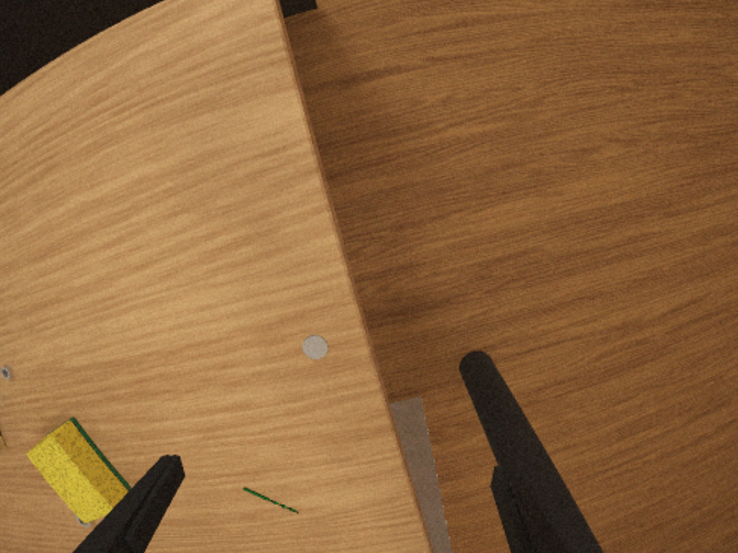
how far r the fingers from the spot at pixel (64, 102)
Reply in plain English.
Around 360mm to the spot at pixel (64, 102).

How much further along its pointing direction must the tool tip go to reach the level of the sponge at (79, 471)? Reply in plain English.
Roughly 171mm ahead of the tips.

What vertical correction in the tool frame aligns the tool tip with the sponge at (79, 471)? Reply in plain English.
Roughly 182mm down.

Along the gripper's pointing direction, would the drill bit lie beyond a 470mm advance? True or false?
false

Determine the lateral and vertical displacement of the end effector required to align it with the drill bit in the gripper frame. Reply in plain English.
88mm to the left and 217mm down.

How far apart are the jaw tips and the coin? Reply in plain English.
The coin is 227mm away.

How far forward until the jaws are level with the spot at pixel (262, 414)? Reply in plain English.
The spot at pixel (262, 414): 215mm.

